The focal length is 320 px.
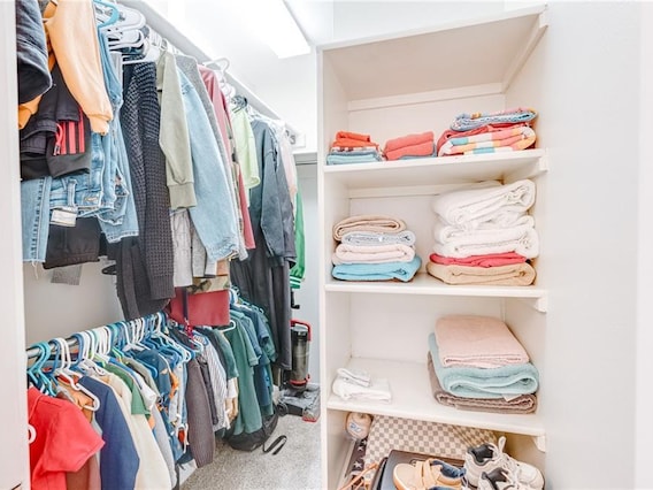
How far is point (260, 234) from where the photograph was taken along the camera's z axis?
5.30ft

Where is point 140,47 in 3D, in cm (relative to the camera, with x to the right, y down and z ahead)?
(-54, -57, 92)

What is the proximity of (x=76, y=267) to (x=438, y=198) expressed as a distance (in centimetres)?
130

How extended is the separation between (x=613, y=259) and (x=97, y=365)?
4.41 feet

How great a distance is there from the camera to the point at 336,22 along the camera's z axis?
1.40m

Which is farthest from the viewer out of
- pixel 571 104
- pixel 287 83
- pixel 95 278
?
pixel 287 83

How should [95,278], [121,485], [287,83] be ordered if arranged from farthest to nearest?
[287,83] → [95,278] → [121,485]

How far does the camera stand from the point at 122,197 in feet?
2.72

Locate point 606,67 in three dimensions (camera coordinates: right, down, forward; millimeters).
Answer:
(463, -294, 532)

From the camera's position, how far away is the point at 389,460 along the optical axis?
3.11ft

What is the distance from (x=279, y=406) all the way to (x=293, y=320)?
2.09 ft

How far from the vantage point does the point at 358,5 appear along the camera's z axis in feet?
4.47

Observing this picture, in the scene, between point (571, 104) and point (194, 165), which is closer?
point (571, 104)

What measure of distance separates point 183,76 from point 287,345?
4.65 feet

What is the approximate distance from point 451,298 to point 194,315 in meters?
0.97

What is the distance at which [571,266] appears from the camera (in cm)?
67

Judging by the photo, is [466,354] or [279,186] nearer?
[466,354]

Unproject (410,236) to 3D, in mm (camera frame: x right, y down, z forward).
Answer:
(270, -27, 1025)

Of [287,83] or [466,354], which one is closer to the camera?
[466,354]

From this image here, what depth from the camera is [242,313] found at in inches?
67.3

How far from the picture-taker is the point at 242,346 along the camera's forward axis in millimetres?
1637

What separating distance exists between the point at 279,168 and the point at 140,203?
31.5 inches

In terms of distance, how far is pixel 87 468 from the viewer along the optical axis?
2.71 feet
